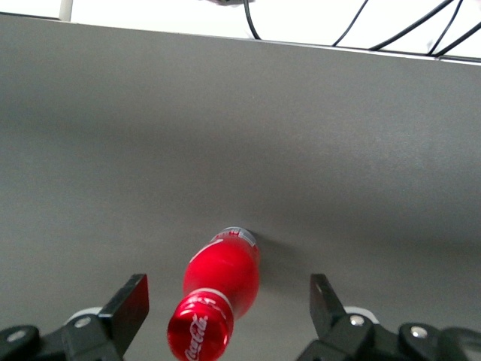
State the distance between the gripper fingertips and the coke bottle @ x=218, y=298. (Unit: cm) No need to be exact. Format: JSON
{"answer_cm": 2}
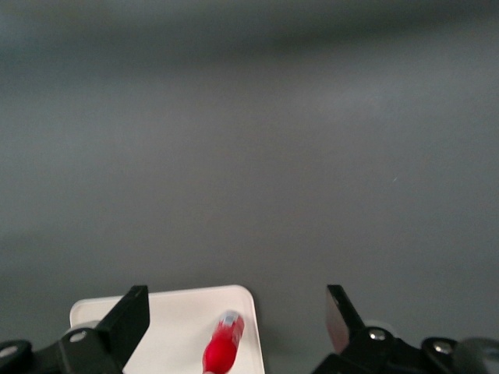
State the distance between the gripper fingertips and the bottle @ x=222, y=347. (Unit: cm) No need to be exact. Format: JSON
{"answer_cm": 38}
